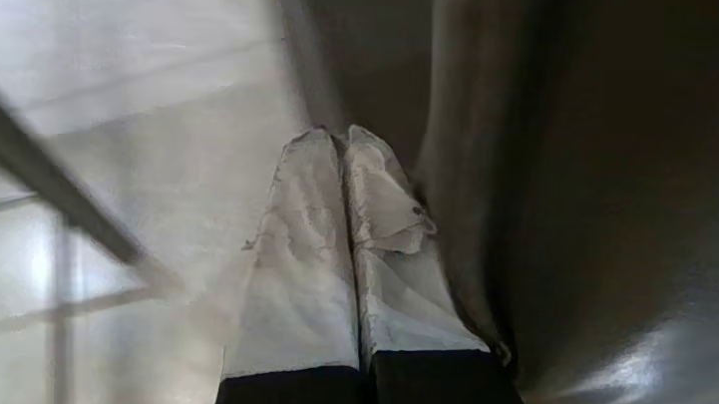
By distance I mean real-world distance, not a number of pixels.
Prompt: Length of the straight line joining the point at x=233, y=203 and the point at x=117, y=128?
Response: Approx. 22.0 cm

Prompt: How much distance separates the camera from the point at x=93, y=194?
Response: Approx. 85.3 cm

Prompt: Can you estimate how far the point at x=61, y=76 is from the point at x=197, y=231?
Response: Approx. 35.7 cm

Prompt: What is the true 3D distance from the point at x=16, y=91 to the point at x=55, y=41?
Response: Approx. 10.4 cm

Prompt: Say which is nearer to the lens: the point at x=55, y=41 or the point at x=197, y=231.
Response: The point at x=197, y=231

Prompt: Give me the depth of the point at x=61, y=76.
Response: Approx. 94.2 cm

Prompt: So how far away from us is the point at x=117, y=128 in this picture?
Response: Approx. 89.9 cm

